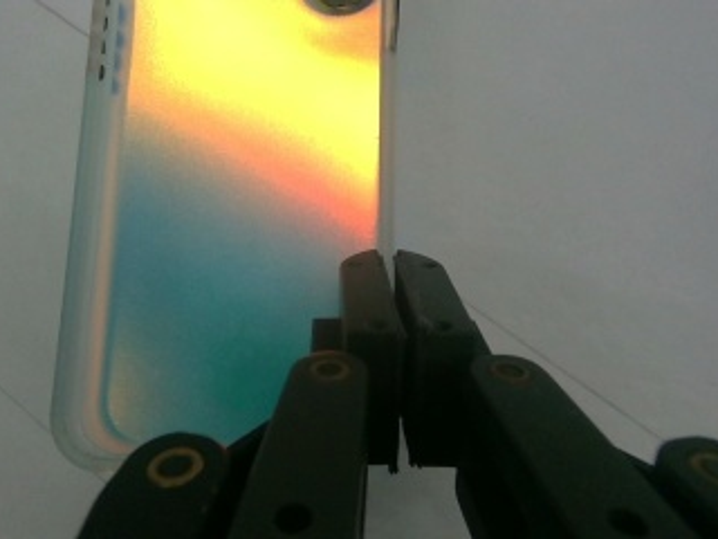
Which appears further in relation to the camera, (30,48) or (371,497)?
(30,48)

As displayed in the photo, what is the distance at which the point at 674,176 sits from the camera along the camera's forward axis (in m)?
0.13

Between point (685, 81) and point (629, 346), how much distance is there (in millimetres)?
72

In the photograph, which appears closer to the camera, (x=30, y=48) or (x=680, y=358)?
(x=680, y=358)

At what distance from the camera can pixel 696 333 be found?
121 millimetres

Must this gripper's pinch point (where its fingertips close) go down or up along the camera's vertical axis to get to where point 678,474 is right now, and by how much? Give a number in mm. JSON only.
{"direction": "down", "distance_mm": 17}

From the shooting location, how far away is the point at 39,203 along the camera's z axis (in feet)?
0.44

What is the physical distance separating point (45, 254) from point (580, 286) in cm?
14.3

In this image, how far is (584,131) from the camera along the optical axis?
13.0cm

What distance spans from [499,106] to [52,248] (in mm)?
129

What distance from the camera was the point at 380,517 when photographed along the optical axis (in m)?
0.12

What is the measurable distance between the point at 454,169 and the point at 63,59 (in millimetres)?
119

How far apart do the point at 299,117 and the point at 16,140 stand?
9.3 centimetres

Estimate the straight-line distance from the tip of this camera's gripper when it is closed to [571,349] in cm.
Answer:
5.0

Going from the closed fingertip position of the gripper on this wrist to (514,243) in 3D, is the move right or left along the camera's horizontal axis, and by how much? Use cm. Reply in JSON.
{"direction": "right", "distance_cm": 3.5}

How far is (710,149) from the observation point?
0.418 feet

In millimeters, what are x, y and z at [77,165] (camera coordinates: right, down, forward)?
(-81, -30, 136)

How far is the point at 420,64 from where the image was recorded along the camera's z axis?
0.442ft

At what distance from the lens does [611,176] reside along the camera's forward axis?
128 mm

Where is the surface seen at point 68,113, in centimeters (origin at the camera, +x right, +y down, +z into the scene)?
(-8.5, -4.6, 13.9)

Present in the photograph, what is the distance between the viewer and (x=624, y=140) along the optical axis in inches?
5.08

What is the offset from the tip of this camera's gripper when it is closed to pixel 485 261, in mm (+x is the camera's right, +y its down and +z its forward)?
(27, -8, 14)

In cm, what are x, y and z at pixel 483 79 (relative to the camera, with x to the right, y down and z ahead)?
(3.4, -5.1, 13.3)

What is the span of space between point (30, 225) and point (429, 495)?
0.13m
